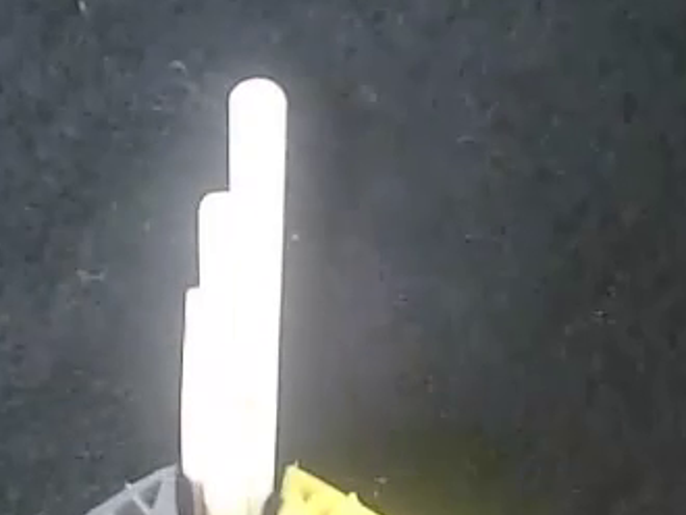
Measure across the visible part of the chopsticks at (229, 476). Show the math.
Physical span ≈ 1.2 cm
Edge pixels: (182, 475), (276, 478)
Span in pixels = √((276 - 182)² + (478 - 475)²) = 94 px
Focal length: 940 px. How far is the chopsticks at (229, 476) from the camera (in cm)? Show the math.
Depth = focal length · physical span / span in pixels = 940 · 1.2 / 94 = 12.0 cm
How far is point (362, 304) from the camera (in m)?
0.129
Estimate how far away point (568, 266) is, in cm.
13.1
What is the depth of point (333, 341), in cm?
13.1
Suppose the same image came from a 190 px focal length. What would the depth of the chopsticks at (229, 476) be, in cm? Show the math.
Depth = focal length · physical span / span in pixels = 190 · 1.2 / 94 = 2.4 cm
